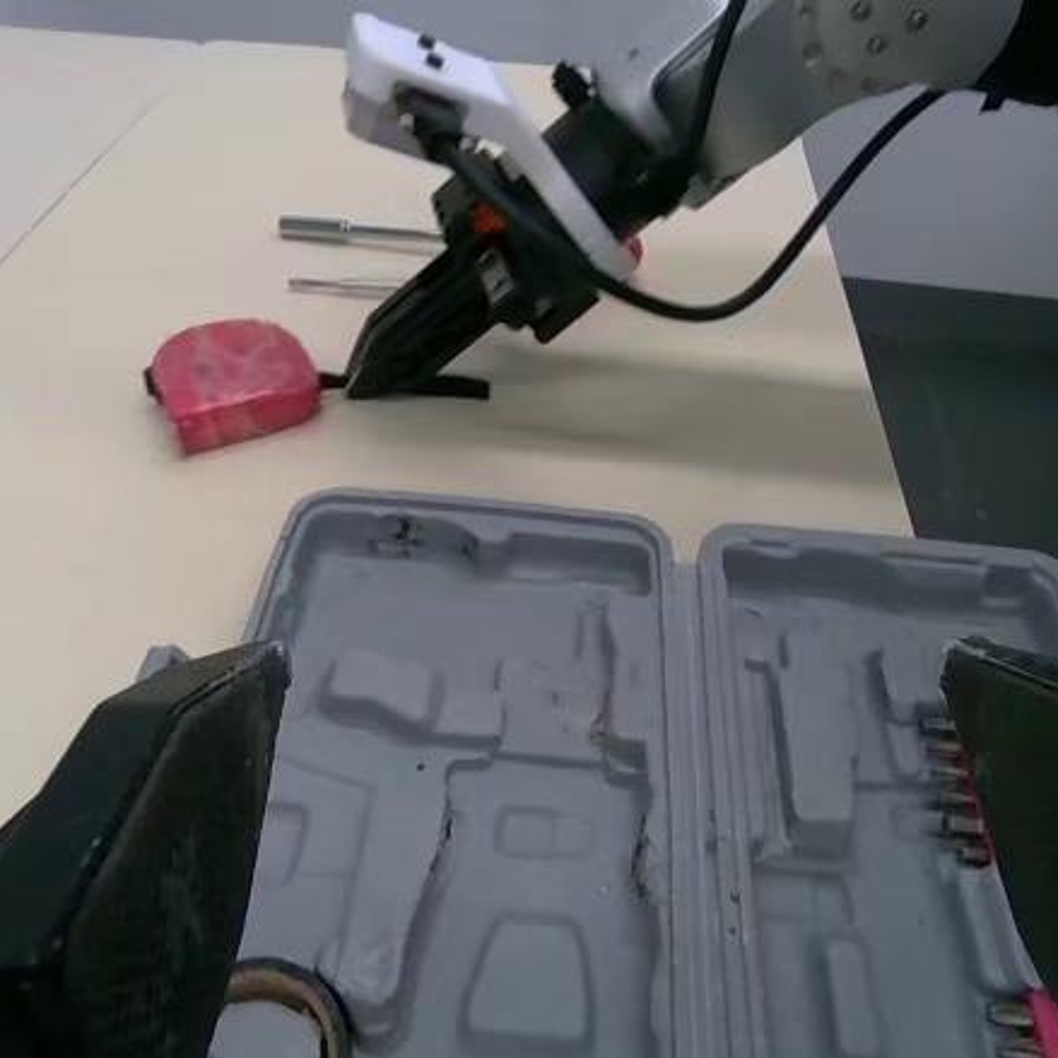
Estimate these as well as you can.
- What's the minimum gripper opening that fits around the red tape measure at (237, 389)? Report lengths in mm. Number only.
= 57
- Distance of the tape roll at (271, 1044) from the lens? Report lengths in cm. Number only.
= 19.9
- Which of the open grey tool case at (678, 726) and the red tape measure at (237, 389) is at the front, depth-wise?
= open grey tool case
